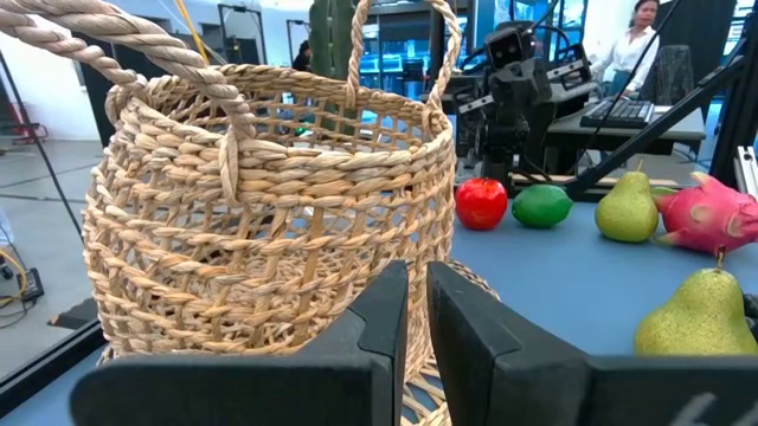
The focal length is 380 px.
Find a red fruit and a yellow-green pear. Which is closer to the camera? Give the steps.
Red fruit: pixel (480, 194), depth ≈ 57.4 cm
Yellow-green pear: pixel (695, 326), depth ≈ 27.5 cm
Comparison: 27.5 < 57.4
Closer to the camera: yellow-green pear
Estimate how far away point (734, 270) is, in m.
0.461
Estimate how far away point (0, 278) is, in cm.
203.5
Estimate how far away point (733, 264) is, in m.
0.476
